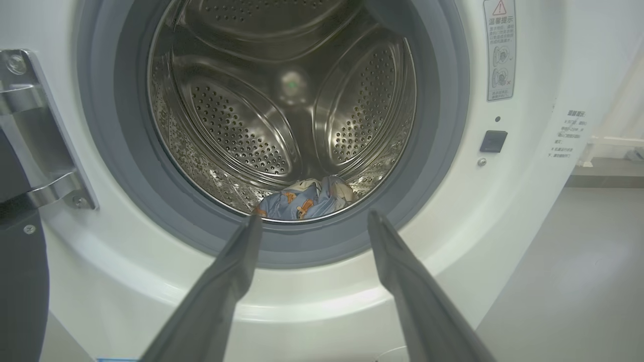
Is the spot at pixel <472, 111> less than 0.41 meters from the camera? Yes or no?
yes

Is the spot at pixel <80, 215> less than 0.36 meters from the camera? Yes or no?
yes

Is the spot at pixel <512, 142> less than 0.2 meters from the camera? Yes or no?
no

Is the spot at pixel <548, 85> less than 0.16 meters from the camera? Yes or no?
no

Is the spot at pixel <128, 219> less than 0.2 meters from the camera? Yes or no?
no

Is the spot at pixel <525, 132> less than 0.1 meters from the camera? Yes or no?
no

